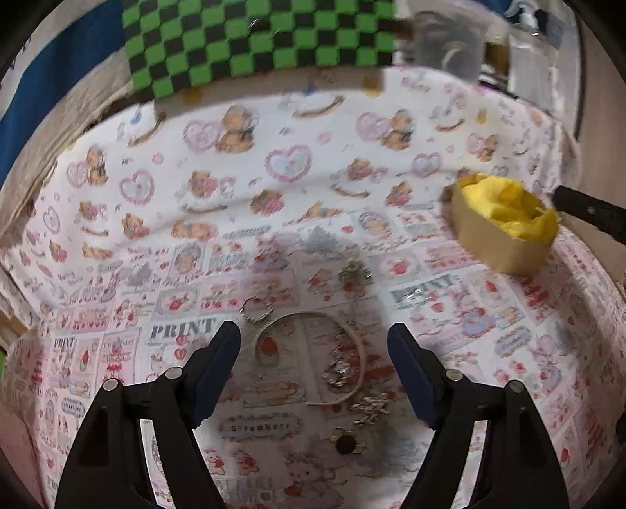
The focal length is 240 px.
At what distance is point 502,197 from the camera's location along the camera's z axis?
8.03 inches

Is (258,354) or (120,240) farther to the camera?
(120,240)

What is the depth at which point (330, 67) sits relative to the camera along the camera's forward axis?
0.130m

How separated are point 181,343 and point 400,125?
0.236 metres

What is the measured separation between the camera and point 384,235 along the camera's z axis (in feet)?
0.671

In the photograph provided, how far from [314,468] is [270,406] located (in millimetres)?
43

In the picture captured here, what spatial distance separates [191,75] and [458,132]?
0.236m

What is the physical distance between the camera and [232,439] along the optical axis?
0.096 meters

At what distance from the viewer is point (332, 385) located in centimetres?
12.1

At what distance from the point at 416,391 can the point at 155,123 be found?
219 mm

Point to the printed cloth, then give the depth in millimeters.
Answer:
(508, 352), 114 millimeters

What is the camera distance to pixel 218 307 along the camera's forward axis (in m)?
0.157

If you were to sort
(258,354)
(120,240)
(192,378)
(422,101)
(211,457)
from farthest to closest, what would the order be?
1. (120,240)
2. (422,101)
3. (258,354)
4. (211,457)
5. (192,378)

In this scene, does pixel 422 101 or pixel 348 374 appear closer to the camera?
pixel 348 374

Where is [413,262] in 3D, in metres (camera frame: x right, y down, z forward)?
(0.082, 0.001, 0.182)

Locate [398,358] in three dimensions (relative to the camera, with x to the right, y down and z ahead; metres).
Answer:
(0.035, 0.039, 0.087)

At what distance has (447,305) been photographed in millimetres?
149

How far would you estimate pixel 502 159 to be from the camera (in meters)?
0.206
